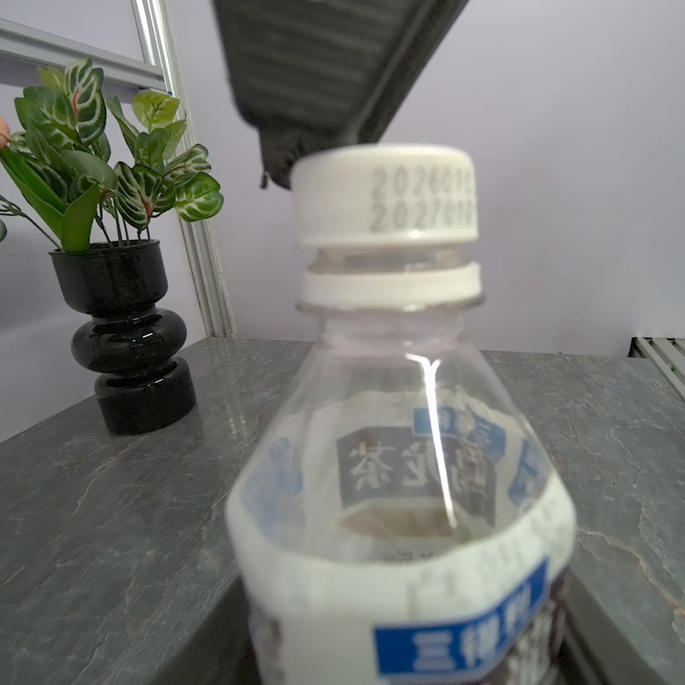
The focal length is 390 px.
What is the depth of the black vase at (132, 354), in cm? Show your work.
Physical size ~ 18.0 cm
Edge pixels: (108, 244), (149, 431)
Apparent size = sqrt((149 - 108)**2 + (431 - 244)**2) = 191 px
Distance from the camera = focal length * physical size / apparent size = 390 * 18.0 / 191 = 36.8 cm
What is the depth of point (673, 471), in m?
0.31
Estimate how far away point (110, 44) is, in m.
0.54
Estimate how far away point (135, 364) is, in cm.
38.4
